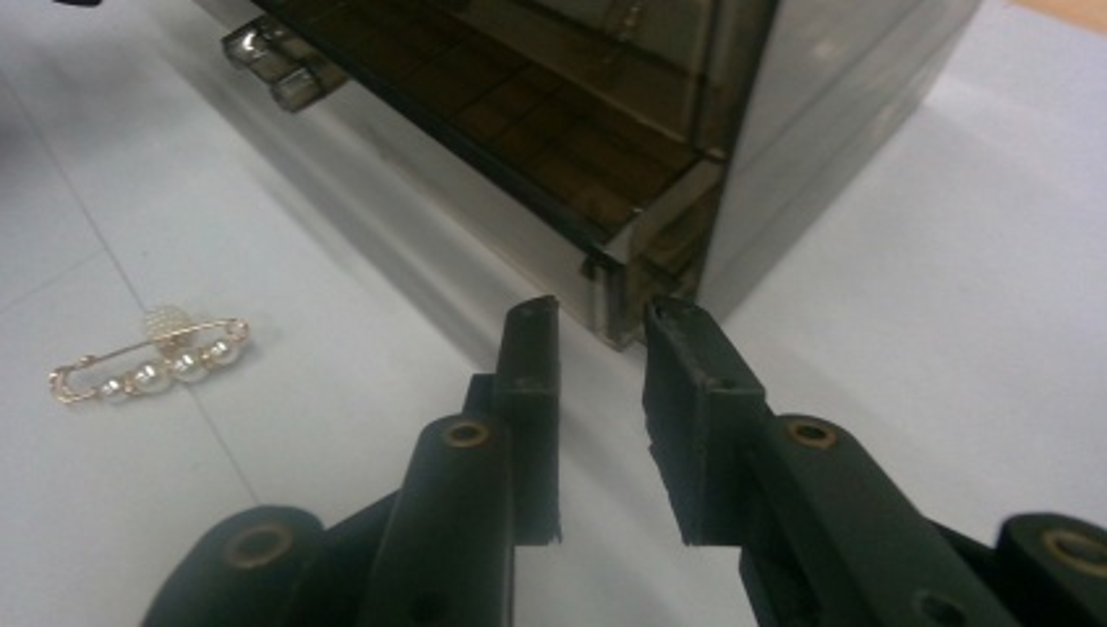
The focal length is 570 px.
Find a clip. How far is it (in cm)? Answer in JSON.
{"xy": [186, 361], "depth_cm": 15.4}
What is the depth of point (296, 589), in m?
0.051
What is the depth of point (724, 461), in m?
0.071
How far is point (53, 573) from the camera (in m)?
0.136
